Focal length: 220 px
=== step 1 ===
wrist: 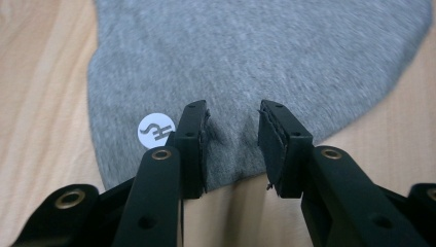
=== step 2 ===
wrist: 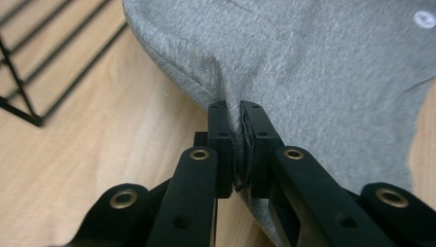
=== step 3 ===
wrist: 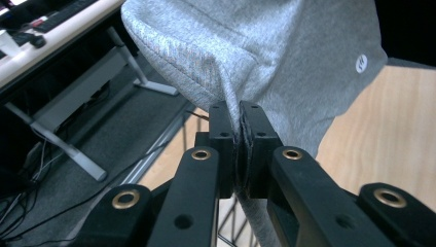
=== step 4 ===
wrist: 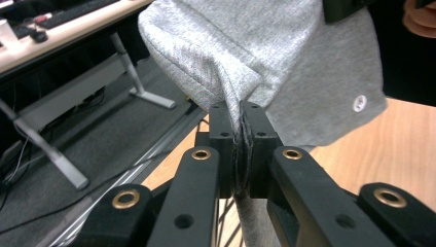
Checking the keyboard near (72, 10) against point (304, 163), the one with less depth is point (304, 163).
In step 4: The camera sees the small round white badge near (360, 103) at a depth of 21 cm.
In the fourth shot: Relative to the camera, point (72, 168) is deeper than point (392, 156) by 95 cm.
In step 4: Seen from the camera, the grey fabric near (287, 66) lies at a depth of 16 cm.
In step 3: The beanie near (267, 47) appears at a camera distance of 16 cm.
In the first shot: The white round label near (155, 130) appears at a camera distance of 10 cm.
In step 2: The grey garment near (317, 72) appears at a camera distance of 16 cm.
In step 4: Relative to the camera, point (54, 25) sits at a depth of 107 cm.
